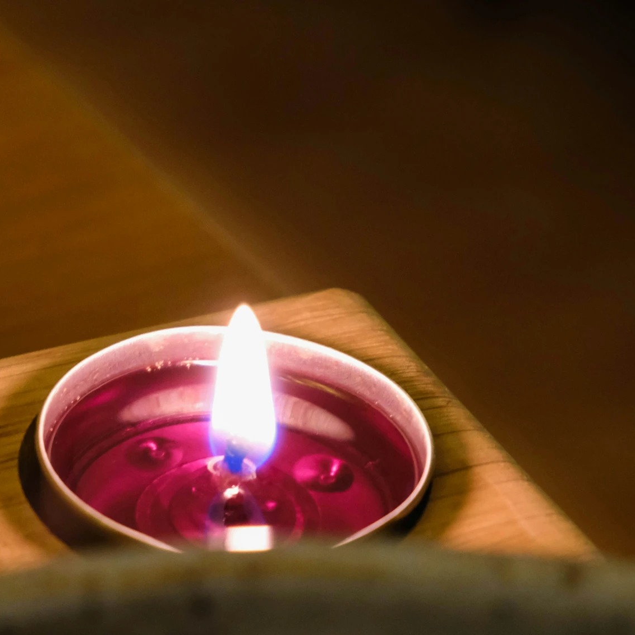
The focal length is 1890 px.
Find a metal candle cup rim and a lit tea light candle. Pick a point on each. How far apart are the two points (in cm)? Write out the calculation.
Metal candle cup rim: pixel (208, 351), depth: about 19.5 cm
Lit tea light candle: pixel (230, 440), depth: about 18.4 cm
Difference across the image: about 0.9 cm
Depth difference = 19.5 - 18.4 = 1.1 cm
Straight-line distance = sqrt(difference across the image^2 + depth difference^2) = sqrt(0.9^2 + 1.1^2) = 1.4 cm
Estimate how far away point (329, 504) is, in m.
0.189
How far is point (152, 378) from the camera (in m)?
0.195
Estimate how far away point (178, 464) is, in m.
0.194
